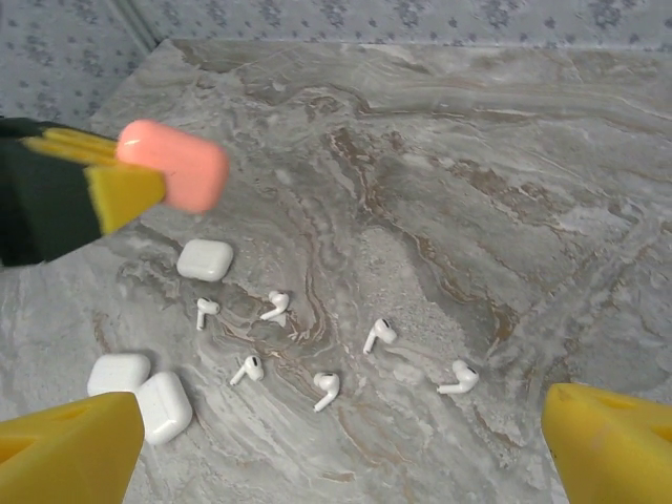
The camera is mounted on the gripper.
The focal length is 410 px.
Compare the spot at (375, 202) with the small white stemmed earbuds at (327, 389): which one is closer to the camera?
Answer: the small white stemmed earbuds at (327, 389)
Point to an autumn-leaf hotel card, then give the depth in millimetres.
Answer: not in the image
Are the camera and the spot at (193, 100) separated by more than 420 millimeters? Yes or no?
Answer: yes
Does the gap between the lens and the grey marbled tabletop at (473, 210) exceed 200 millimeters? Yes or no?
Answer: yes
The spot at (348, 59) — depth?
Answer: 575 millimeters
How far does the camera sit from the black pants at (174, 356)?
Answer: no black pants visible
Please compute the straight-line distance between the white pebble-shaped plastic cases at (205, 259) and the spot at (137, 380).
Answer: 131 millimeters
